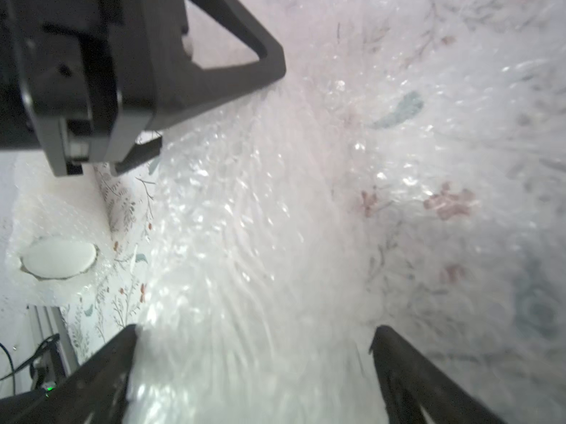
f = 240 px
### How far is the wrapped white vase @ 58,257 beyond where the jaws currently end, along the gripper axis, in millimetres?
about 156 mm

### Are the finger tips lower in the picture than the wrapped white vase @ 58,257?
yes

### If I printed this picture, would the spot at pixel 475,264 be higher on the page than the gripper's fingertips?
yes

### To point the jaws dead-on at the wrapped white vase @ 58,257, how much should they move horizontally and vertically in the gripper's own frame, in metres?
left by 0.231 m / down by 0.086 m

